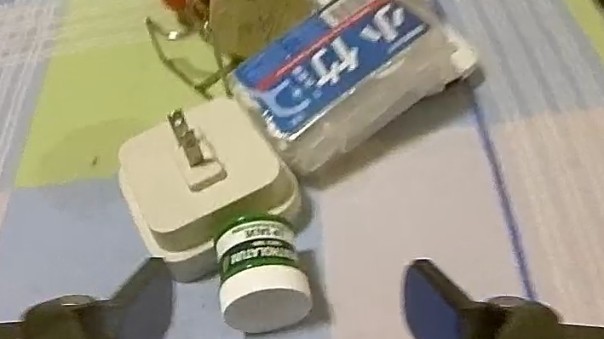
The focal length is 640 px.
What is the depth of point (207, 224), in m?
0.233
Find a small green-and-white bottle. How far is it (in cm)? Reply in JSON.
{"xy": [262, 270], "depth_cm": 21.0}
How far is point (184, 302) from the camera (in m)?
0.237
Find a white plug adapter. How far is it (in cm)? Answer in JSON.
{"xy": [203, 189], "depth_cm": 23.9}
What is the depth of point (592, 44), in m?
0.303
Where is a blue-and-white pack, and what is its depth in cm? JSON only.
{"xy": [348, 77], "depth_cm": 25.4}
